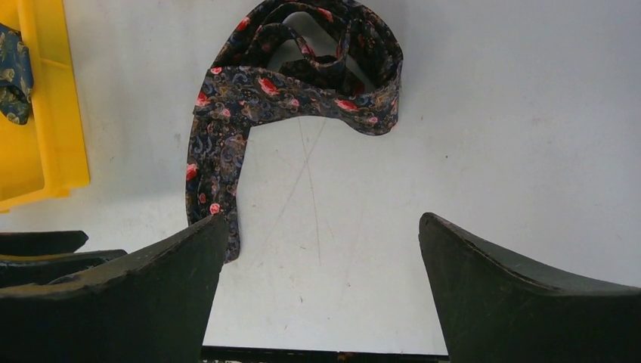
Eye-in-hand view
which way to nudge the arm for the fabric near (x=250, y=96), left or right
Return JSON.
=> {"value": "left"}
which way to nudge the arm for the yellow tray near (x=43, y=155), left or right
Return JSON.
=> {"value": "left"}
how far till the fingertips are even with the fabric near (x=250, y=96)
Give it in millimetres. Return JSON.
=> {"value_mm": 198}
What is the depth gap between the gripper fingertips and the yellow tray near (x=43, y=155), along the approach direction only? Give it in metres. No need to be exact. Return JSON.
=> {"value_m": 0.20}
